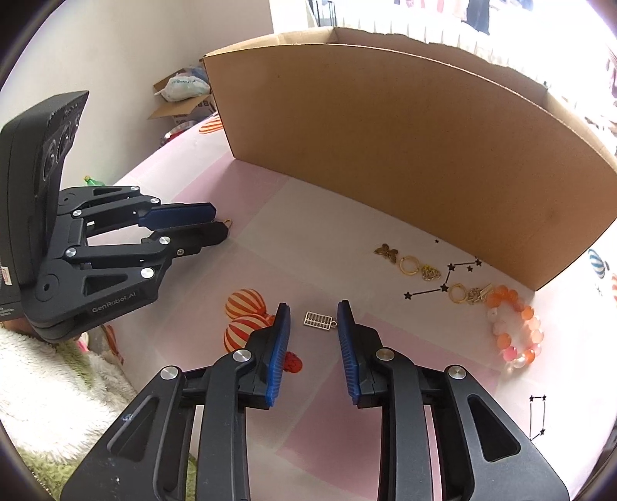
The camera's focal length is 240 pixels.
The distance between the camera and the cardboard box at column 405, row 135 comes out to one hundred two millimetres.
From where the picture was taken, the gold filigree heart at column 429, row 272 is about one hundred thirty-four millimetres away.
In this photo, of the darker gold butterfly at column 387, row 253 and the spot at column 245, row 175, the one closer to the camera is the darker gold butterfly at column 387, row 253.
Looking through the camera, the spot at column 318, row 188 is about one hundred seventy-nine millimetres away.
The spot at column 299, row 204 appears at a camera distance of one hundred seventy-two millimetres.
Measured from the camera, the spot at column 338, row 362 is one hundred eleven millimetres away.
